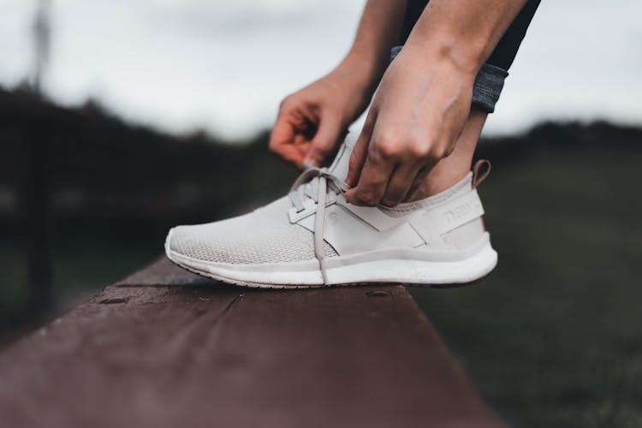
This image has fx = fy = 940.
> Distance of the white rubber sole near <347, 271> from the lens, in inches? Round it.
30 inches
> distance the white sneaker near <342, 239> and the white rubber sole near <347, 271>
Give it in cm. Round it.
3 centimeters
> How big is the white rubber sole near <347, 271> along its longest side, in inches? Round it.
10 inches
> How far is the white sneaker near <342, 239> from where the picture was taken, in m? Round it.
0.78 meters
